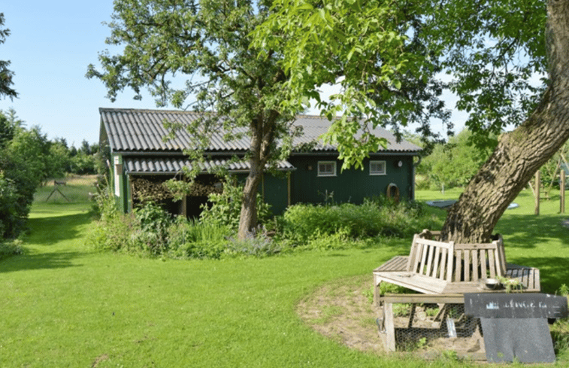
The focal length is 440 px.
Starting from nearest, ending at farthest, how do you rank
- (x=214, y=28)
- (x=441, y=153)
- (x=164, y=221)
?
(x=214, y=28) → (x=164, y=221) → (x=441, y=153)

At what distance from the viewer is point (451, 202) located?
21.0m

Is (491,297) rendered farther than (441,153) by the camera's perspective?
No

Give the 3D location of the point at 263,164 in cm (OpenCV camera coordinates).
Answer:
(-55, -51, 1155)

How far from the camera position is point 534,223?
1565 centimetres

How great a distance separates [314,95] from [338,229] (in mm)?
7762

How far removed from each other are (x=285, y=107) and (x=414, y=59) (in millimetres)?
1937

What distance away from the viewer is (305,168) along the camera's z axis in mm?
17453

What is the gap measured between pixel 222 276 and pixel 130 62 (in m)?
5.72

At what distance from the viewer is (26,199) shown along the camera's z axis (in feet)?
59.7

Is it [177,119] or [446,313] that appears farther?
[177,119]

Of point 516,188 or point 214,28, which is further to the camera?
point 214,28

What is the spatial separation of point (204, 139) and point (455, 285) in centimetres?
715

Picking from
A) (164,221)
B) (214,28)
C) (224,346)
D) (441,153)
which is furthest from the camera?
(441,153)

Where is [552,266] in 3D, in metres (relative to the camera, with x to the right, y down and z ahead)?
(5.49, 1.68, 9.02)

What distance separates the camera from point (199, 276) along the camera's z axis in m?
8.52

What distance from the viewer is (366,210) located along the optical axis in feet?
45.1

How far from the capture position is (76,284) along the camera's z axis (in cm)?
795

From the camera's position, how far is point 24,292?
24.6 feet

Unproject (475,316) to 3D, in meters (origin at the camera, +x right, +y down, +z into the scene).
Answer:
(2.02, 1.40, 4.68)

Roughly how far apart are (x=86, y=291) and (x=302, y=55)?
5437 millimetres

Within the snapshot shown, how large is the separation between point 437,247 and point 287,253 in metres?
5.51

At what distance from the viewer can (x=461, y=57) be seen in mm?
9781
